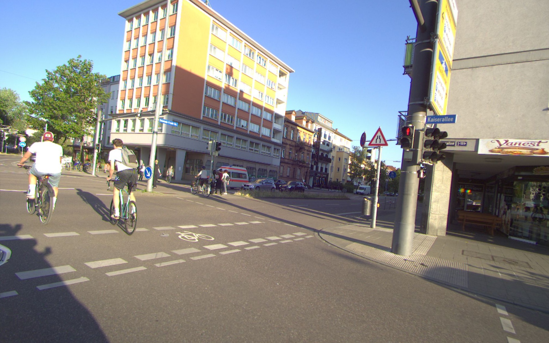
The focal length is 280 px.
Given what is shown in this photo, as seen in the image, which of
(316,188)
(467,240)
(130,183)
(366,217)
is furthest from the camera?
(316,188)

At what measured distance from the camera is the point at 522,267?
7162 mm

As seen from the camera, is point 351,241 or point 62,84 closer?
point 351,241

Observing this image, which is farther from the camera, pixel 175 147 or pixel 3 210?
pixel 175 147

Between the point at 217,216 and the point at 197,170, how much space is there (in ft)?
108

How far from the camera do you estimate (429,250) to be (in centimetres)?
812

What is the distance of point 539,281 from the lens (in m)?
6.08

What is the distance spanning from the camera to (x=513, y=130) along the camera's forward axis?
9.25 meters

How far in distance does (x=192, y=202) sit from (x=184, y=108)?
26932 mm

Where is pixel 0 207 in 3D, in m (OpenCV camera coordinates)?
(-6.67, 0.66, 6.82)

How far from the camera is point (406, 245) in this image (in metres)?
7.10

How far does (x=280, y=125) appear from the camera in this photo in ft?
184

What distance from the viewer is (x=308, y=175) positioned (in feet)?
218

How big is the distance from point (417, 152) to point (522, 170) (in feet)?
28.1

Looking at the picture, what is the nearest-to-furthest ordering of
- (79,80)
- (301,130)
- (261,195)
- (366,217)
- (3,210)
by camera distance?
(3,210), (366,217), (261,195), (79,80), (301,130)

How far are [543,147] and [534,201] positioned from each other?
6.19 meters

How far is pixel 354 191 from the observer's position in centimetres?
7023

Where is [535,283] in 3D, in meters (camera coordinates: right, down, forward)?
(5.38, 2.08, 5.83)

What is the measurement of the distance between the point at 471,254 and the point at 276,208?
8922 millimetres

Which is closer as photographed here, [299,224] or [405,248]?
[405,248]

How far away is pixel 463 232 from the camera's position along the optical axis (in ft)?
42.3

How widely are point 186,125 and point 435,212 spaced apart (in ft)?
108

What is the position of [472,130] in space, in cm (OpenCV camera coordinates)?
(689, -165, 987)
